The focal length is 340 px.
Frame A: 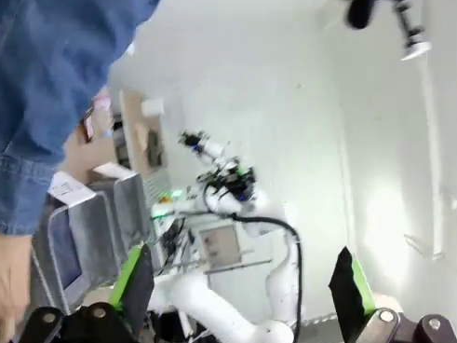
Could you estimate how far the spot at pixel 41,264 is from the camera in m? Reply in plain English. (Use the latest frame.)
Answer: Close to 0.5 m.
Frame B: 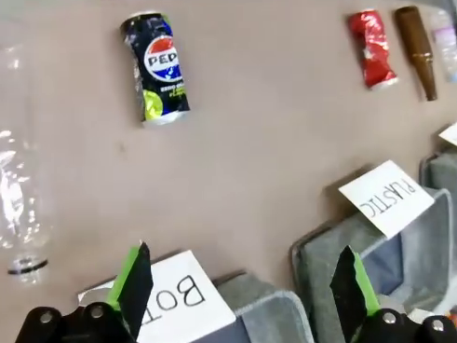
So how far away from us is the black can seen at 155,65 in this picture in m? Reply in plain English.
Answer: Close to 0.3 m.
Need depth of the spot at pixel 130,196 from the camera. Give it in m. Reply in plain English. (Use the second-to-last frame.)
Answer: 1.1 m from the camera.
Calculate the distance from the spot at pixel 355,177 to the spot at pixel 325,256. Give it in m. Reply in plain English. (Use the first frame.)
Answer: Roughly 1.1 m in a straight line.
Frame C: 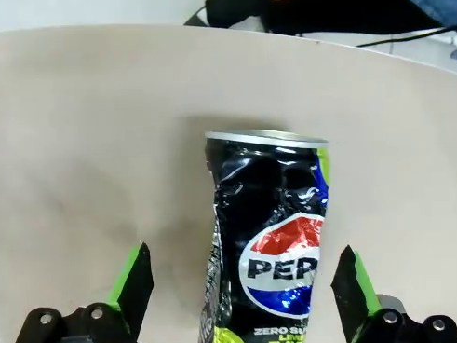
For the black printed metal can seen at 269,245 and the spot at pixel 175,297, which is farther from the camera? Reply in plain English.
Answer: The spot at pixel 175,297 is further.
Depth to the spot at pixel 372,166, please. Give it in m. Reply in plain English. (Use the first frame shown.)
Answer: Roughly 3.2 m from the viewpoint.
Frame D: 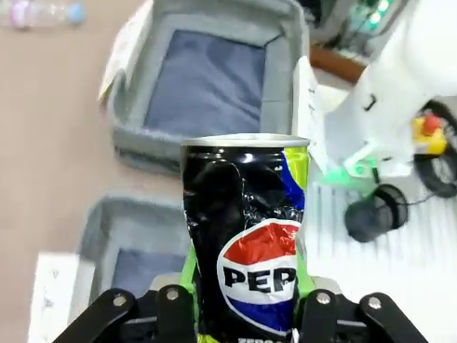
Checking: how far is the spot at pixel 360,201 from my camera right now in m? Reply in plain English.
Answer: 0.6 m from the camera.
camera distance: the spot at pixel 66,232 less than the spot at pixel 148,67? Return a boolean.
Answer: true
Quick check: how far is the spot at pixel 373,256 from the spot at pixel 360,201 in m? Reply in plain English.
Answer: 0.1 m or so.
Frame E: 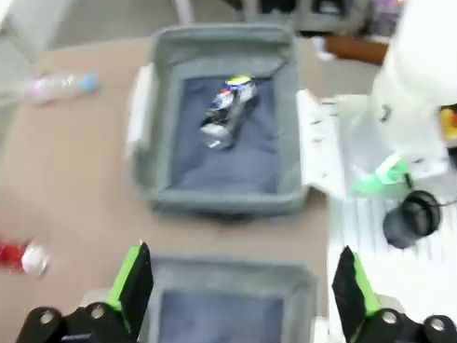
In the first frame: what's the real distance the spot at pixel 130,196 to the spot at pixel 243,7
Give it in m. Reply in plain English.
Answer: That's roughly 3.2 m.
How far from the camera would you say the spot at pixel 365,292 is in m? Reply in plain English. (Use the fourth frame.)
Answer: I'd estimate 0.5 m.
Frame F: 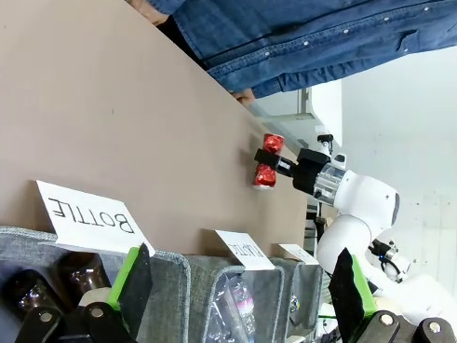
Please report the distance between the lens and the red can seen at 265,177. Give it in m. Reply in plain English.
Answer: Roughly 0.8 m.
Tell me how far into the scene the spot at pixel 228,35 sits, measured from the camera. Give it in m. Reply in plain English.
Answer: Depth: 0.7 m.
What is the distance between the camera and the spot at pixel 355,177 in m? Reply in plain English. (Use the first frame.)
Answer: Its depth is about 3.6 m.
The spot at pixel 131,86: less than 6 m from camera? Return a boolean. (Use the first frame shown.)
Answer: true
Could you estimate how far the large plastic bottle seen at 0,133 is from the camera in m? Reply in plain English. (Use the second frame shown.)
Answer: The large plastic bottle seen at 0,133 sits about 0.3 m away.
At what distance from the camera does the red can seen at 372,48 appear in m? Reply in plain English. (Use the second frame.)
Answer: 0.5 m from the camera.
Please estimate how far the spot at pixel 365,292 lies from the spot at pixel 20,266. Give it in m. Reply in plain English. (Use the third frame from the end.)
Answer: ~0.6 m
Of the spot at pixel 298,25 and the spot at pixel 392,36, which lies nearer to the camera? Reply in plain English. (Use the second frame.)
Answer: The spot at pixel 298,25 sits closer.
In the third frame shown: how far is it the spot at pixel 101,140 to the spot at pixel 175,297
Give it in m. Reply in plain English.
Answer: They're about 0.1 m apart.
